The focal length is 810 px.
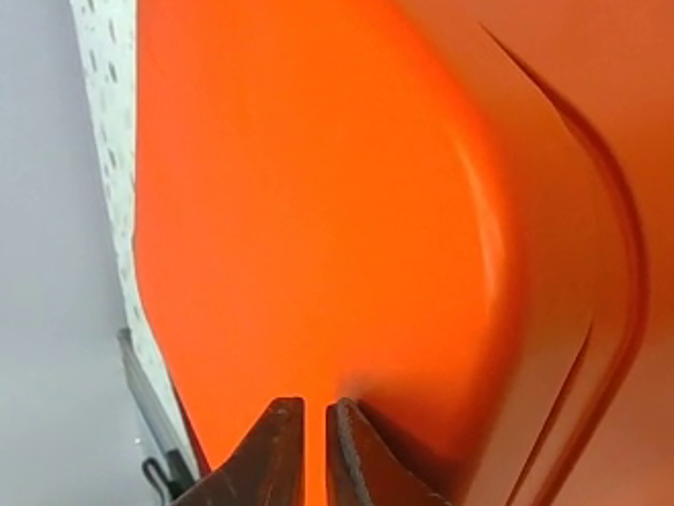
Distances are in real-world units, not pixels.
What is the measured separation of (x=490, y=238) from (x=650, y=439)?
0.184 ft

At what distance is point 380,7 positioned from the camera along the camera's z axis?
11.1cm

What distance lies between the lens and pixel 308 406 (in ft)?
0.514

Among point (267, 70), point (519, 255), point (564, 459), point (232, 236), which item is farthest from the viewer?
point (232, 236)

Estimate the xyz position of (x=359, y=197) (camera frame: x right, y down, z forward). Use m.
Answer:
(0.003, -0.008, 0.123)

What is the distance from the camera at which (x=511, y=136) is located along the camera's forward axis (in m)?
0.096

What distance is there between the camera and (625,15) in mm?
122

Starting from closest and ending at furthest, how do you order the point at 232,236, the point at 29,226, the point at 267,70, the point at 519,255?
the point at 519,255, the point at 267,70, the point at 232,236, the point at 29,226

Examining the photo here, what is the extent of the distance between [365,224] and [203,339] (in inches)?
4.66

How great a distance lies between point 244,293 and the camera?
18.4 centimetres

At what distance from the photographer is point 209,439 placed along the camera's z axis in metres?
0.241

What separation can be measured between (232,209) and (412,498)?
0.104 meters

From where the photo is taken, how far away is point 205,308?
22.0 centimetres

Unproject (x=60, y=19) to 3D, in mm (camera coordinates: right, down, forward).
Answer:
(-244, -205, 720)

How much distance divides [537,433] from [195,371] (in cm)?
15.2

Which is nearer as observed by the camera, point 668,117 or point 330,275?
point 668,117

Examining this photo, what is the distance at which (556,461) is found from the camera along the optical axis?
11.7 cm

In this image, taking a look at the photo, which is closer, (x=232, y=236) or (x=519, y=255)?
(x=519, y=255)

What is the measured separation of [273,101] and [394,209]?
45mm

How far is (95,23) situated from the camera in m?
0.626

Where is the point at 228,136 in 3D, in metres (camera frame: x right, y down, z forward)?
(-0.024, -0.025, 0.177)

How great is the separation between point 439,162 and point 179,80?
0.121 metres

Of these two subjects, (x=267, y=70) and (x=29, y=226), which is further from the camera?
(x=29, y=226)
